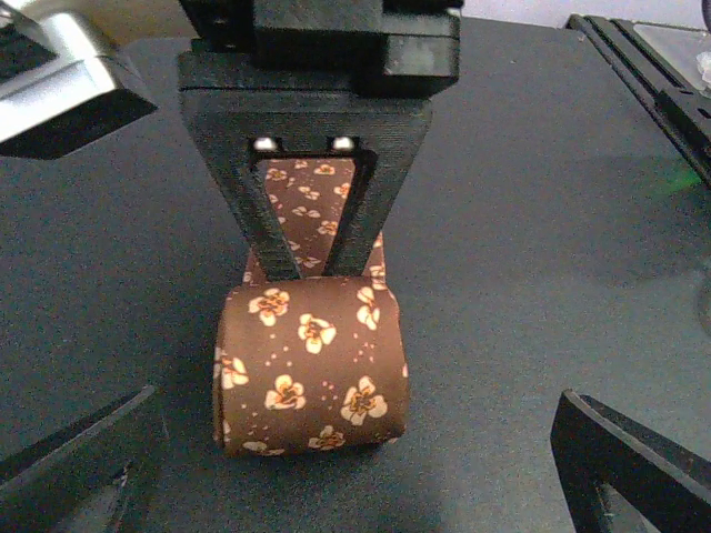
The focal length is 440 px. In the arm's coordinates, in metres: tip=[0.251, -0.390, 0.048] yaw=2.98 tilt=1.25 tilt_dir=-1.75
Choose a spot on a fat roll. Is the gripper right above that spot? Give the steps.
Fat roll: pixel (311, 373)
Going straight down, the gripper lands at: (350, 491)
Error right in the image ≈ -0.012 m
Error up in the image ≈ 0.012 m
Image right, in the arm's axes = (cos(yaw), sin(yaw)) = (cos(2.98), sin(2.98)) = (-0.987, 0.161)
Image up, in the arm's axes = (-sin(yaw), cos(yaw)) = (-0.161, -0.987)
Move = error right · image right + error up · image up = -0.012 · (-0.987, 0.161) + 0.012 · (-0.161, -0.987) = (0.010, -0.014) m
Target = tip + move = (0.251, -0.390) + (0.010, -0.014) = (0.261, -0.404) m
Distance to move = √(0.010² + (-0.014)²) = 0.017 m
Lined up (within 0.02 m)? 0.017 < 0.02, so yes
